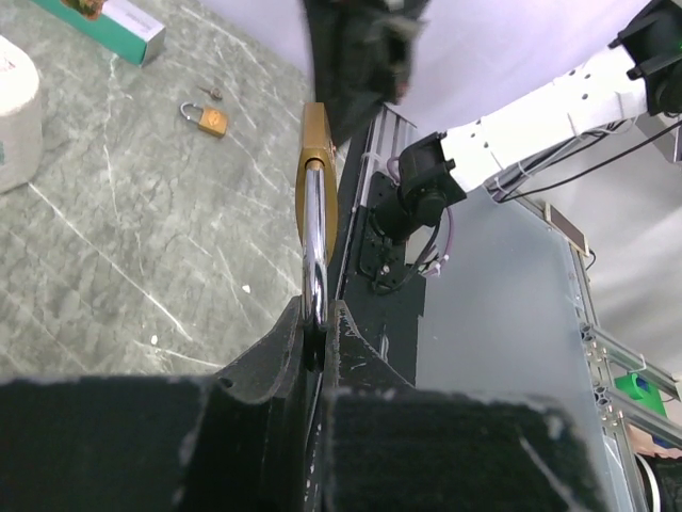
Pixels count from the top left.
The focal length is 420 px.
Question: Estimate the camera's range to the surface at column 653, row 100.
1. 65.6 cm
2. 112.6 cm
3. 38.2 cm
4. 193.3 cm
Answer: 3. 38.2 cm

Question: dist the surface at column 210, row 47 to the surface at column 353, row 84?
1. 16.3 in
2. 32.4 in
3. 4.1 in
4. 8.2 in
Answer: 1. 16.3 in

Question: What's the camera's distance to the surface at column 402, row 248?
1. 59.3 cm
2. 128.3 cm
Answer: 1. 59.3 cm

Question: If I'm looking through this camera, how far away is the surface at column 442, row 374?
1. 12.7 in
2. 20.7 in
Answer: 2. 20.7 in

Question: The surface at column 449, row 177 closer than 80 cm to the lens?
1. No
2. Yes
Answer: 2. Yes

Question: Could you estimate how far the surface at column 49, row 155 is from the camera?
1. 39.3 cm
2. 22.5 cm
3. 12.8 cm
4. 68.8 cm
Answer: 1. 39.3 cm

